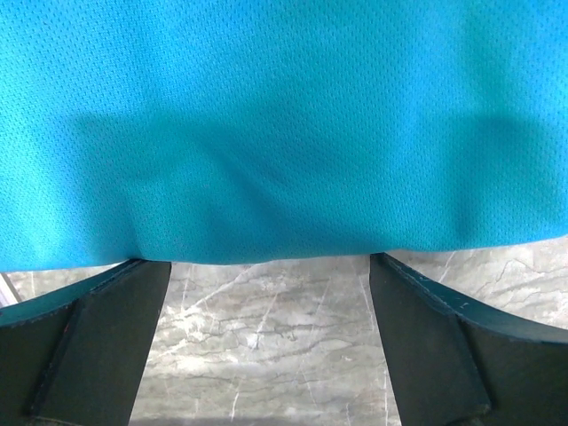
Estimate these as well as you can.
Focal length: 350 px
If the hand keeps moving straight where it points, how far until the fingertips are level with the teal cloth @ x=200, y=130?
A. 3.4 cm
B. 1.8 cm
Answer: B
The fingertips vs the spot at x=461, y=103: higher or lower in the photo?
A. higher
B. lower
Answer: B
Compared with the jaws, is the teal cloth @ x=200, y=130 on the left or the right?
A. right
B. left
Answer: B
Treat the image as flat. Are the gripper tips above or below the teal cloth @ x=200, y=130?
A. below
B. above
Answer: A
